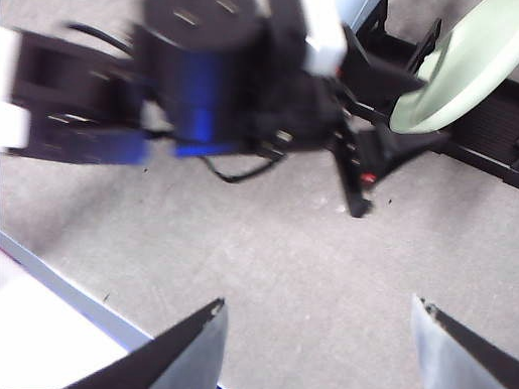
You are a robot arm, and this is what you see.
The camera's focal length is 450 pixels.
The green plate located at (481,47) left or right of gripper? Right.
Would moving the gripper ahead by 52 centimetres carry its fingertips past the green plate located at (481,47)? Yes.
